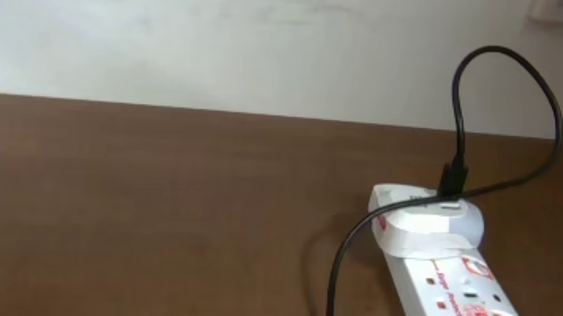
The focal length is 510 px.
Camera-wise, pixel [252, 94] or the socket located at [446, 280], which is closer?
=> the socket located at [446, 280]
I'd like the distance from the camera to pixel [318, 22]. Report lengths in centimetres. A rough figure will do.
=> approx. 59 centimetres
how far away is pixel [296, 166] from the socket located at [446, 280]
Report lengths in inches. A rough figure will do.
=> approx. 8 inches
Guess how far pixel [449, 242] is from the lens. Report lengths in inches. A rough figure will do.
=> approx. 15 inches
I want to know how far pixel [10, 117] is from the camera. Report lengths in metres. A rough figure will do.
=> approx. 0.54 metres
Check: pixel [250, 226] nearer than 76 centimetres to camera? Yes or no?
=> yes
